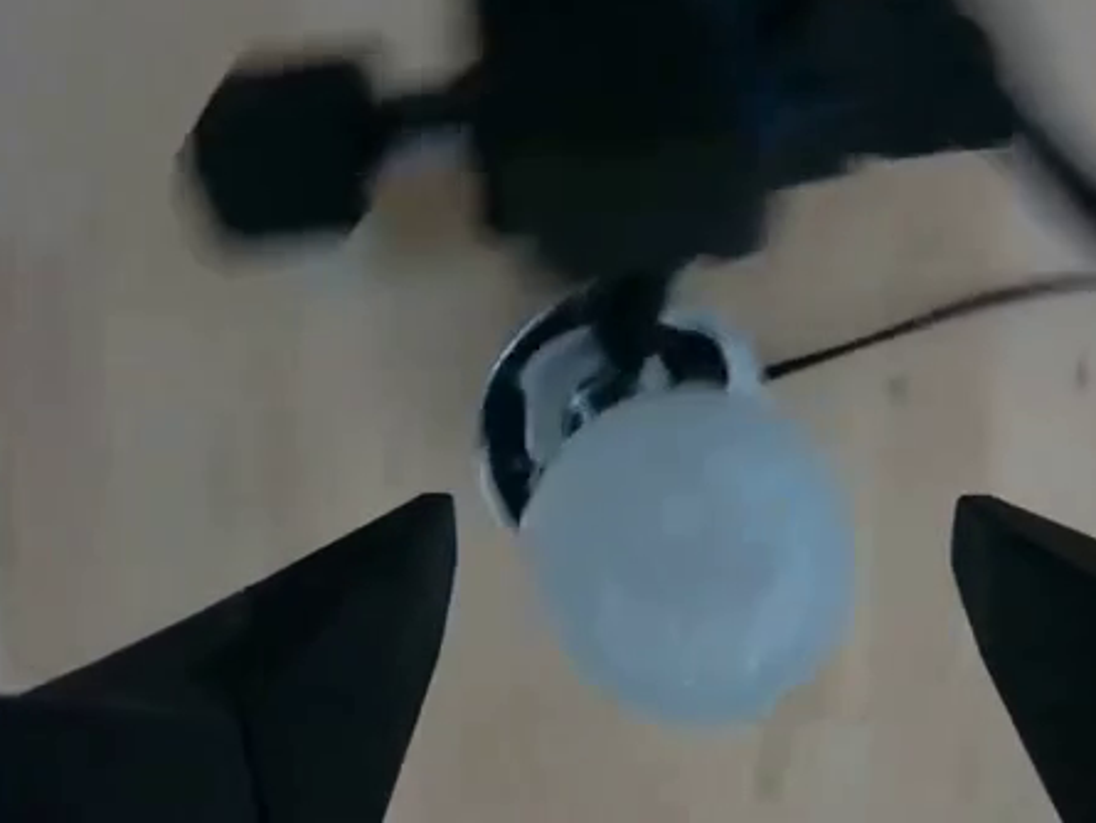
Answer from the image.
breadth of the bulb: 54 mm.
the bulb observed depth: 133 mm.
